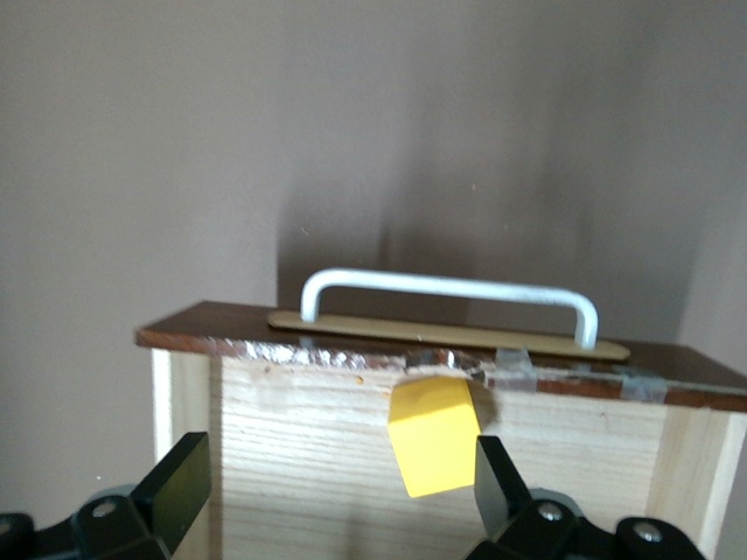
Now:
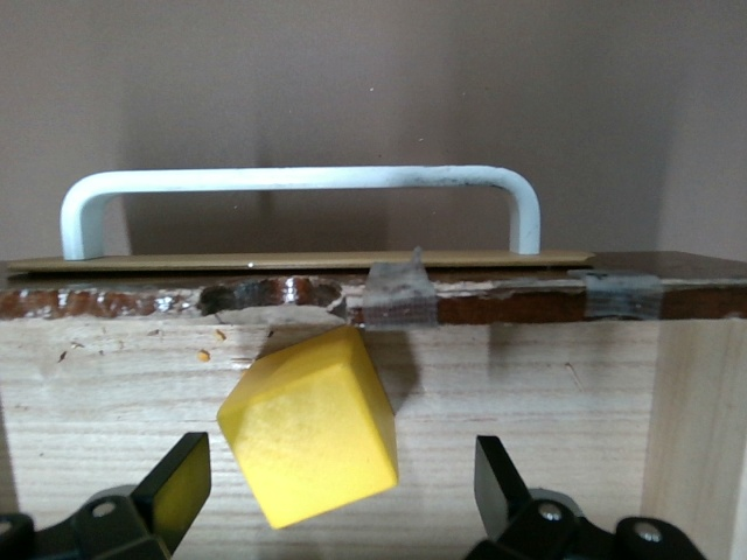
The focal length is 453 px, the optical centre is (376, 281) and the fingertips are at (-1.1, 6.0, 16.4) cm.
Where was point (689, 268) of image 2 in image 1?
[688, 370]
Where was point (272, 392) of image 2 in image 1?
[423, 415]
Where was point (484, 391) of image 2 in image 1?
[543, 425]
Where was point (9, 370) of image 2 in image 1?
[231, 374]
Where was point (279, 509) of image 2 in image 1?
[415, 485]
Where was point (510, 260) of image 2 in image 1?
[576, 352]
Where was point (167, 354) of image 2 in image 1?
[335, 376]
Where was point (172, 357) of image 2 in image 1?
[338, 379]
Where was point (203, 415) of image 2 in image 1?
[352, 419]
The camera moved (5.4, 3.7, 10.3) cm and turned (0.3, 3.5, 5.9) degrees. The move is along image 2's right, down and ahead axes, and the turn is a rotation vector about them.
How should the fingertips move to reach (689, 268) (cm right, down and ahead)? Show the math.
Same point in image 1: (688, 370)
Lens distortion: small
Corrected for the turn = (688, 370) rotated by (-0.3, -3.5, -5.9) degrees = (656, 339)
Parallax in y = 339 - 268 = 71 px
Pixels from centre = 339 - 281 = 58 px
Depth = (focal length * move down - pixels from centre * move ahead) / parallax = (453 * 3.7 - 58 * 10.3) / 71 = (1676.1 - 597.4) / 71 = 1078.7 / 71 = 15.2 cm
Right of the camera = (x - centre x) * depth / focal length = (689 - 376) * 15.2 / 453 = 10.5 cm
Down from the camera = (y - centre y) * depth / focal length = (268 - 281) * 15.2 / 453 = -0.4 cm
From the fingertips = (right, down, depth) - fingertips = (10.5, -0.4, 15.2) - (-1.1, 6.0, 16.4) = (11.6, -6.4, -1.2) cm
Between the fingers? no
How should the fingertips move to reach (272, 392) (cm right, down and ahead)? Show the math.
Same point in image 1: (423, 415)
Lens distortion: small
Corrected for the turn = (423, 415) rotated by (-0.3, -3.5, -5.9) degrees = (409, 413)
Parallax in x = 409 - 272 = 137 px
Pixels from centre = 409 - 376 = 33 px
Depth = (focal length * move right - pixels from centre * move ahead) / parallax = (453 * 5.4 - 33 * 10.3) / 137 = (2446.2 - 339.9) / 137 = 2106.3 / 137 = 15.4 cm
Right of the camera = (x - centre x) * depth / focal length = (272 - 376) * 15.4 / 453 = -3.5 cm
Down from the camera = (y - centre y) * depth / focal length = (392 - 281) * 15.4 / 453 = 3.8 cm
From the fingertips = (right, down, depth) - fingertips = (-3.5, 3.8, 15.4) - (-1.1, 6.0, 16.4) = (-2.4, -2.2, -1.0) cm
Between the fingers? no
